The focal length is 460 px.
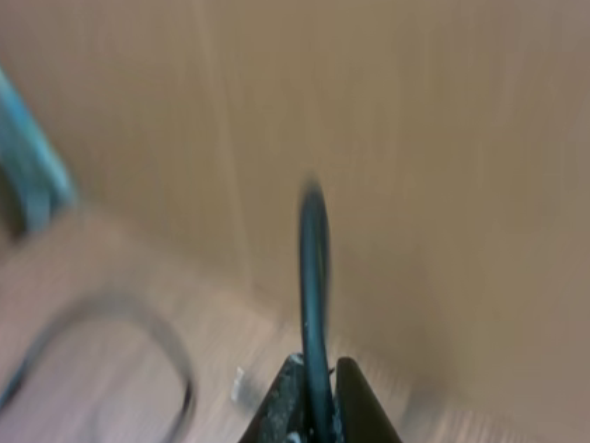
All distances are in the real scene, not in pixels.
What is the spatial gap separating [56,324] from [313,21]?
34.9 centimetres

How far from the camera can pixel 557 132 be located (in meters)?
0.15

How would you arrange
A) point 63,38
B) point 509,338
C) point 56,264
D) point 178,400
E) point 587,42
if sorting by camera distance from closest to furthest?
point 587,42 < point 509,338 < point 63,38 < point 178,400 < point 56,264

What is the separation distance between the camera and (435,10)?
0.14 metres

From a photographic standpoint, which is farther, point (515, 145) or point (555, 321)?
point (555, 321)

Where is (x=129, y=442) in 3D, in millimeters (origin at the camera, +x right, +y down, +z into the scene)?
(-120, 161, 344)

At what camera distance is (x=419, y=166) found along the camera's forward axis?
7.62 inches

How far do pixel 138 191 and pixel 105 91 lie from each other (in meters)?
0.12

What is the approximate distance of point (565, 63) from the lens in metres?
0.13

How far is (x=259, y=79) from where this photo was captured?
20.8 cm

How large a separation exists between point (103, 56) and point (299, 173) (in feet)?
0.43

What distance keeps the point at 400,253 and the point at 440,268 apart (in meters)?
0.02

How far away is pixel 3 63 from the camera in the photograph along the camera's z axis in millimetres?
347

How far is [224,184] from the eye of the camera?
0.975 ft

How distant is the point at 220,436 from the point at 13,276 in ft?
0.79

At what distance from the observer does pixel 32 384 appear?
1.220 ft

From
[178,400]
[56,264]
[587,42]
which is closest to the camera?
[587,42]

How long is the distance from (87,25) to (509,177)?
9.03 inches

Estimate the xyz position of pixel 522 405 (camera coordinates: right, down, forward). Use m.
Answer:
(0.153, 0.124, 0.296)

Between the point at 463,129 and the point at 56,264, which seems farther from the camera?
the point at 56,264

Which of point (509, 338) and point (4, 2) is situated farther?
point (4, 2)

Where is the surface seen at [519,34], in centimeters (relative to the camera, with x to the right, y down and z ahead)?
(6.9, -5.8, 13.3)

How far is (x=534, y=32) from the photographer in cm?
13.1
